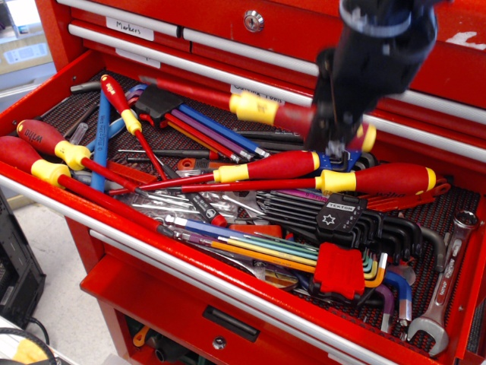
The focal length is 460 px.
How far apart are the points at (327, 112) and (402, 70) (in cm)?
4.9
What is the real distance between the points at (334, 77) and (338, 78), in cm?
0.2
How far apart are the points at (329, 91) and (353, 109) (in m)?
0.072
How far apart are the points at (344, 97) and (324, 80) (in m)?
0.060
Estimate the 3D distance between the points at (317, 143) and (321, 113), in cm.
4.1
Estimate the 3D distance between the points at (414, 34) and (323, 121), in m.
0.072
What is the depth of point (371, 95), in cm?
27.8
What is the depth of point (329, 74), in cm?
32.5
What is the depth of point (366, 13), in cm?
24.6
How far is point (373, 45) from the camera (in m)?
0.257
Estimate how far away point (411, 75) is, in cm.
27.0
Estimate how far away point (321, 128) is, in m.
0.296
